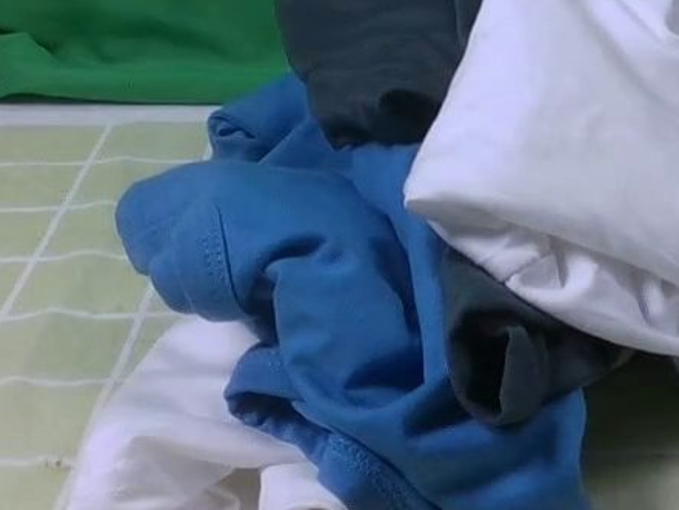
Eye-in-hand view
camera-to-pixel <368, 332> distance: 35 cm
estimated depth of pixel <20, 54>: 66 cm
estimated depth of pixel <368, 308>: 35 cm
true distance pixel <408, 225> to pixel <208, 332>: 6 cm
depth to pixel <408, 225>: 38 cm
proximity winner pixel <507, 139> vs pixel <36, 365>: pixel <507, 139>
true distance pixel <368, 332> to pixel <20, 54>: 36 cm
